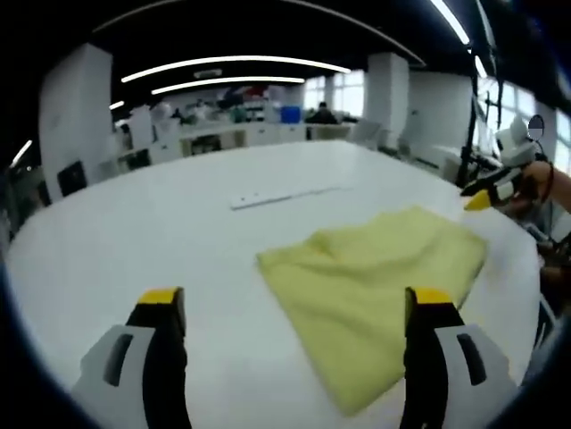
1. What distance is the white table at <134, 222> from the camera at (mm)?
307 mm
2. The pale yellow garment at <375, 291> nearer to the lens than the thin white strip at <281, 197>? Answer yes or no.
yes
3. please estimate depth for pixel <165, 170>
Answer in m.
0.633 m
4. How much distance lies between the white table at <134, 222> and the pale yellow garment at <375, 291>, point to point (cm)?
46.0 cm
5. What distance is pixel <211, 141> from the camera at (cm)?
418.3 cm
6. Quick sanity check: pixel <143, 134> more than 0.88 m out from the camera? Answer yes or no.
yes
